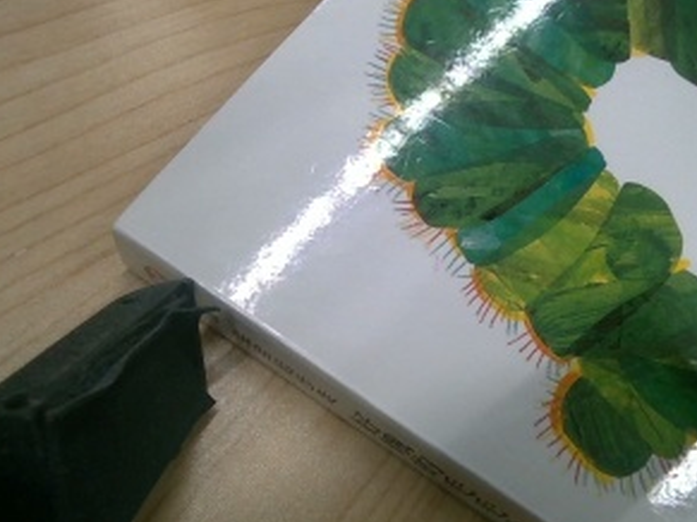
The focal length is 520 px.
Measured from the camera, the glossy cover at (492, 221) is 9 centimeters away.
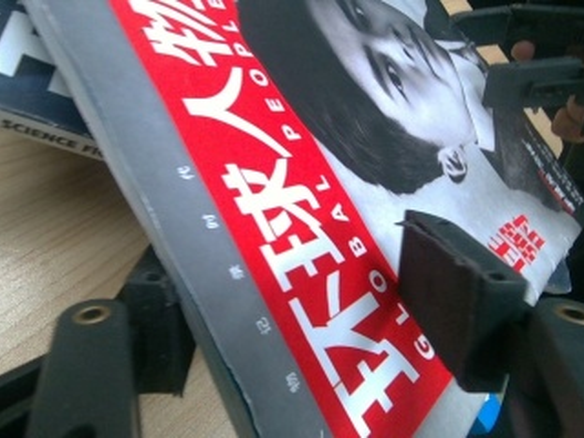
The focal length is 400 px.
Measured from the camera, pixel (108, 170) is 14 centimeters away.
